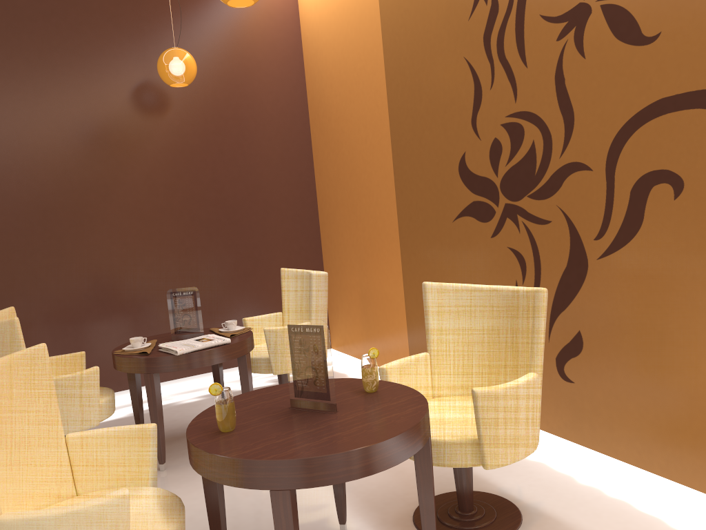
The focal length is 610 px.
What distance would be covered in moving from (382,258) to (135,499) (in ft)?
9.84

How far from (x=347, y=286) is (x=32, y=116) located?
2.87 meters

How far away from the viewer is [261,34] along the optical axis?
5.60 metres

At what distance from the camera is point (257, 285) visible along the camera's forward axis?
5655 millimetres

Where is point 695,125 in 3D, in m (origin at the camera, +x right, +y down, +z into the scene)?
(1.33, -0.54, 2.38)

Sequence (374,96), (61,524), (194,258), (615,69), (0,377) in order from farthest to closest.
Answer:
1. (194,258)
2. (374,96)
3. (615,69)
4. (0,377)
5. (61,524)

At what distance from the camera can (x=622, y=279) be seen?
2.78m

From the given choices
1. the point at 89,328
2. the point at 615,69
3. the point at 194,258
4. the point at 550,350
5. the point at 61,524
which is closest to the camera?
the point at 61,524

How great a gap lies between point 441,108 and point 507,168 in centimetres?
74

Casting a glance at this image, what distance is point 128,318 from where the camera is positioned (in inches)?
202

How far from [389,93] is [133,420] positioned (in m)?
3.08

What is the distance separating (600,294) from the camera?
9.51ft

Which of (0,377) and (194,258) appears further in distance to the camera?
(194,258)

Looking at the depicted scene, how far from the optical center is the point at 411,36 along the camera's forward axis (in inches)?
161

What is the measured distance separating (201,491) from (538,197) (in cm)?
235

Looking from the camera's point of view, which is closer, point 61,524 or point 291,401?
point 61,524

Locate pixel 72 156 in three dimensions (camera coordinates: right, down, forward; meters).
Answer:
(-2.24, -0.86, 4.87)

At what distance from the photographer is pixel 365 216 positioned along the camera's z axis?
501 cm

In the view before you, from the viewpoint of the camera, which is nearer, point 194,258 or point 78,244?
point 78,244

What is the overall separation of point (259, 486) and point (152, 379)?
1883 mm

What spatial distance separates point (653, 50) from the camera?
8.21ft

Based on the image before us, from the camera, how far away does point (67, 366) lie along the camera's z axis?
384 cm

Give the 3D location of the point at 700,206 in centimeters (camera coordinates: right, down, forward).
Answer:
(136, -23, 240)
